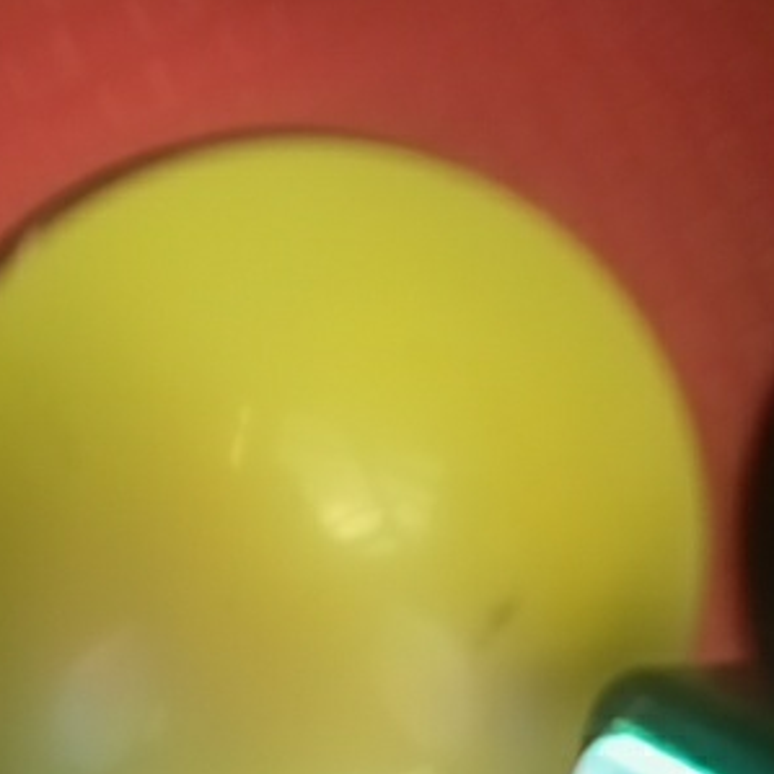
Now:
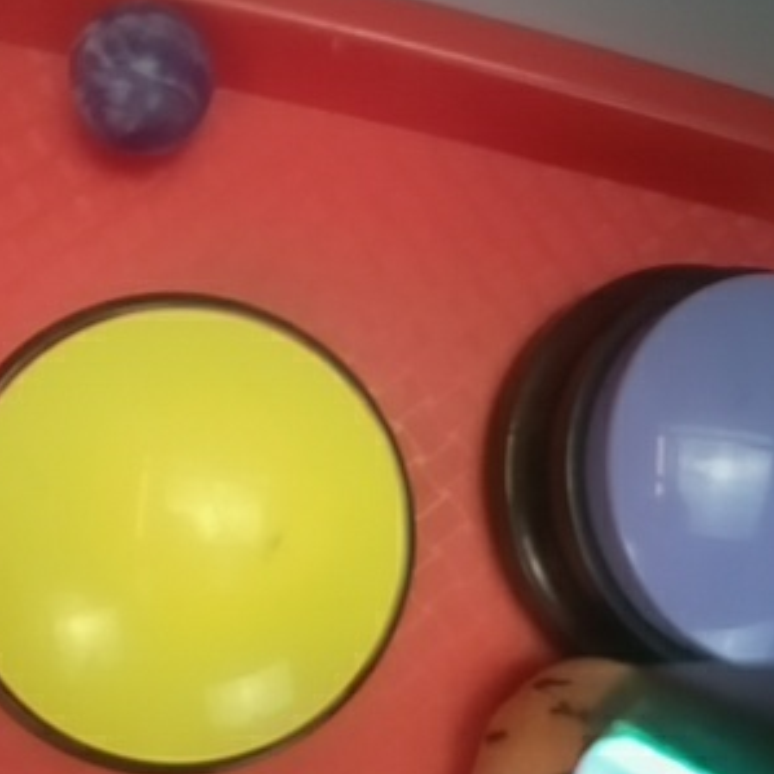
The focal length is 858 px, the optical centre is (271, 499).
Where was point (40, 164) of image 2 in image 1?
out of view
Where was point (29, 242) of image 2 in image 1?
[94, 37]
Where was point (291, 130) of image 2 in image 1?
out of view
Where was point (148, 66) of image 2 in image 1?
out of view
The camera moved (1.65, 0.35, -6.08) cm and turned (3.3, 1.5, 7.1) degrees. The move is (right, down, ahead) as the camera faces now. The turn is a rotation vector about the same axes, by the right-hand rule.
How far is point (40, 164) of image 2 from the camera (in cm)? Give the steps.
In image 1: out of view, so can't triangulate
Depth: about 16.1 cm
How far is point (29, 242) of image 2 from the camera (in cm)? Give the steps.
In image 1: (94, 37)
Lens distortion: too large to triangulate
Depth: about 16.1 cm
